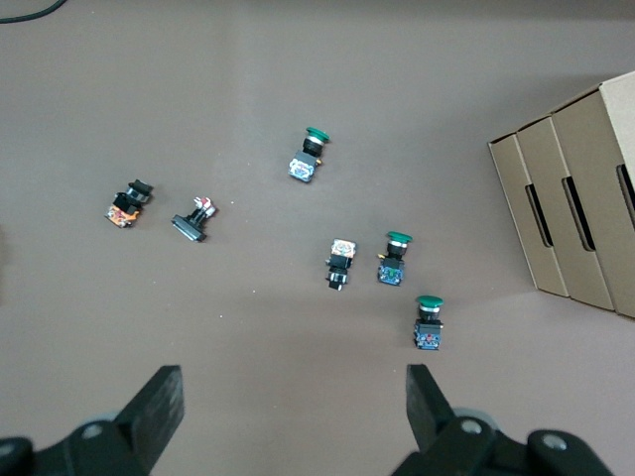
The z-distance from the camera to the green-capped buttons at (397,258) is 22.8 inches.
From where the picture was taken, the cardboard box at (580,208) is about 16.6 inches away.
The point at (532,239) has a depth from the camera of 21.5 inches.
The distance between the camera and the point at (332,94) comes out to 23.2 inches.
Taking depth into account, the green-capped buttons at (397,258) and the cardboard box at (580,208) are 9.5 inches apart.
